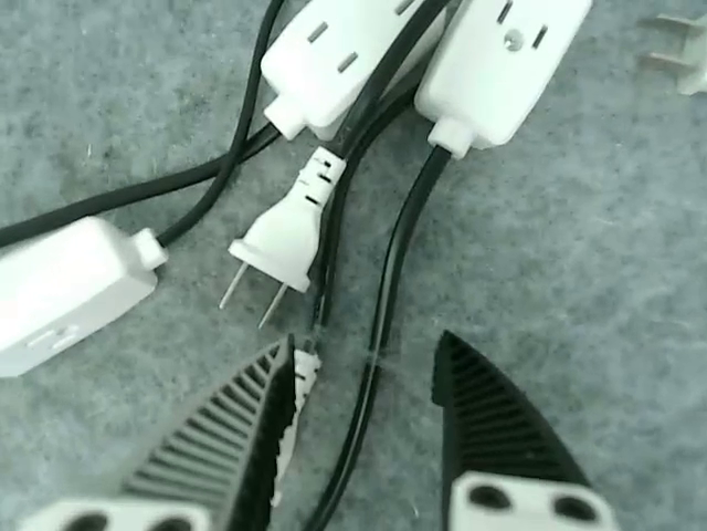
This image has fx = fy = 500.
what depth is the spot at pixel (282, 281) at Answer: 13 centimetres
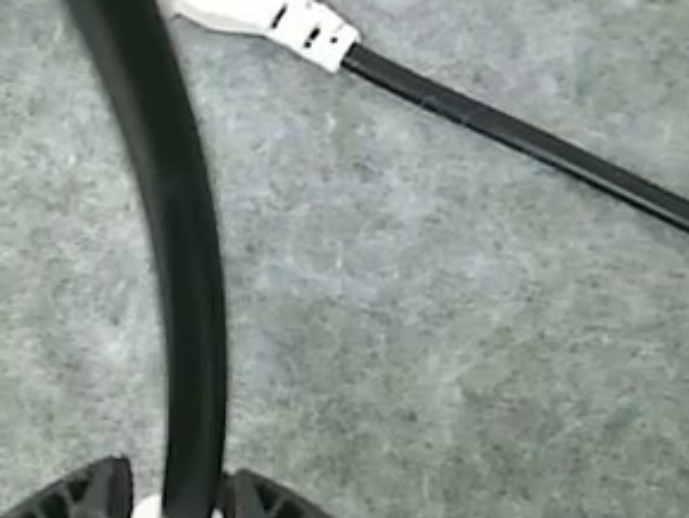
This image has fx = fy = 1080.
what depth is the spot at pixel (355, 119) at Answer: 22 centimetres
